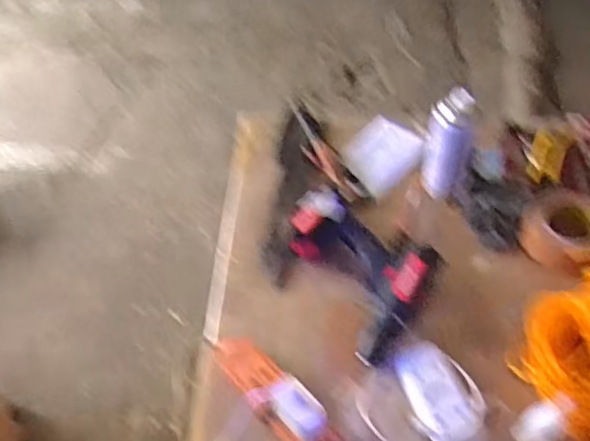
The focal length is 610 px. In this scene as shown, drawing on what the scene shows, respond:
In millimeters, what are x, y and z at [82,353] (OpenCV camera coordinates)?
(-567, 354, 1614)

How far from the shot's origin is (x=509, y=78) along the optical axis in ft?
8.230

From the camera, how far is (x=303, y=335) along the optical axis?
80.6cm

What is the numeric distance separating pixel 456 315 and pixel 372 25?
1706mm

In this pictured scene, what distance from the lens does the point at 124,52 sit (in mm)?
2525

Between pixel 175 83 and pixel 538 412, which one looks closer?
pixel 538 412

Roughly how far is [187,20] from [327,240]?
2029mm

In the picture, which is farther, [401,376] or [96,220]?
[96,220]

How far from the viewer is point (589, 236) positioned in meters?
0.874

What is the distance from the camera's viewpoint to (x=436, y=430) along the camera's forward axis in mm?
716

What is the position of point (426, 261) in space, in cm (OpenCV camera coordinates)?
(18.2, 5.7, 83.8)

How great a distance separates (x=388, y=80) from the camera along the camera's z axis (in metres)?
2.422

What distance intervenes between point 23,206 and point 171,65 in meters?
0.799

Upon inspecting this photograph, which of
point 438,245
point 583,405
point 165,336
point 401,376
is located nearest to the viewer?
point 583,405

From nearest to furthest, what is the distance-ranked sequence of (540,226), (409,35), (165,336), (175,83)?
(540,226)
(165,336)
(175,83)
(409,35)

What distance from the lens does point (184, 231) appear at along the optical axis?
185.8 centimetres

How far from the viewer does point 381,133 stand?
1052 millimetres

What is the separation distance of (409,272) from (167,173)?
1.379 metres

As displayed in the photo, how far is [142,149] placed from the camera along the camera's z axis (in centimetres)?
213.7

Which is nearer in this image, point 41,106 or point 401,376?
point 401,376

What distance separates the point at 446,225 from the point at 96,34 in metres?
2.193

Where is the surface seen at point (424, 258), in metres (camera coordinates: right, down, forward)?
(0.179, 0.052, 0.836)

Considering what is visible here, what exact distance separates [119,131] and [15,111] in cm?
43.7
